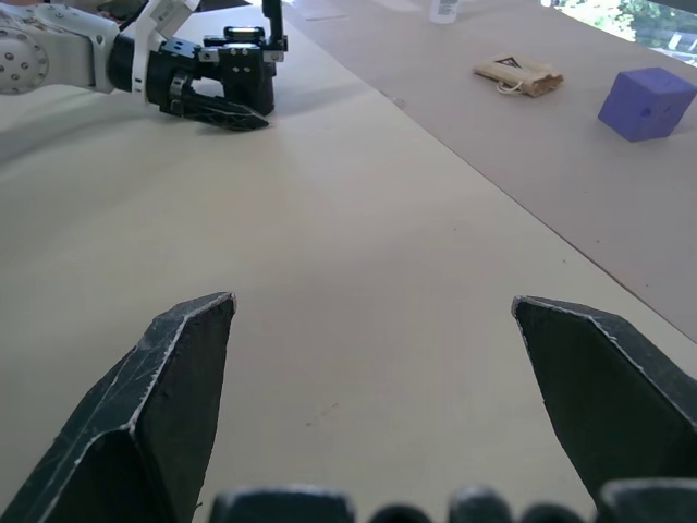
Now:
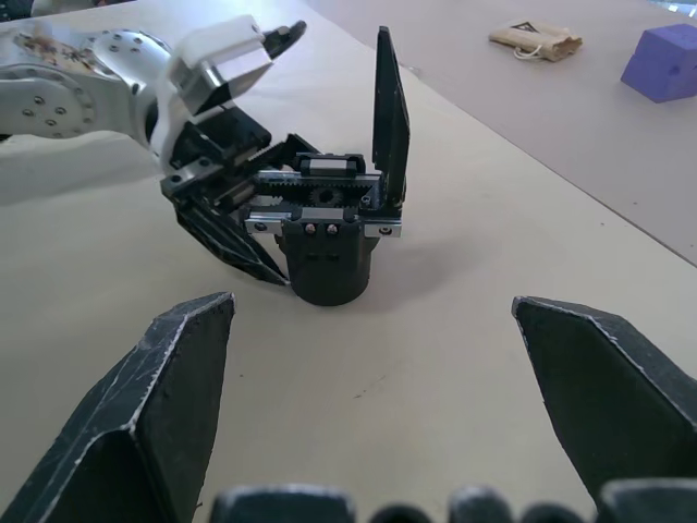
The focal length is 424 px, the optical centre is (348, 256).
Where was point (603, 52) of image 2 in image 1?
[584, 90]
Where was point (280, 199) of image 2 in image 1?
moved
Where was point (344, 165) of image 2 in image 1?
moved
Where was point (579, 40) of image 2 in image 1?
[560, 77]
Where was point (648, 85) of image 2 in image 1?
[622, 124]
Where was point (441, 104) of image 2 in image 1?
[420, 135]
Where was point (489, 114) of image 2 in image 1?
[466, 148]
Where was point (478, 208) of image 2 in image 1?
[444, 242]
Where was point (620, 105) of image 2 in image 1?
[594, 142]
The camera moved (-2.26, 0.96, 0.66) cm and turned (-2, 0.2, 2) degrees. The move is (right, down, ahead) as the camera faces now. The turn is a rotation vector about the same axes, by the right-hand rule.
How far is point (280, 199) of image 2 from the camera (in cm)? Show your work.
Match in image 1: it moved, so can't triangulate
Estimated depth ≈ 21.8 cm
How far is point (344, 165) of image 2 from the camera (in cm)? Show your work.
Match in image 1: it moved, so can't triangulate
Estimated depth ≈ 21.7 cm
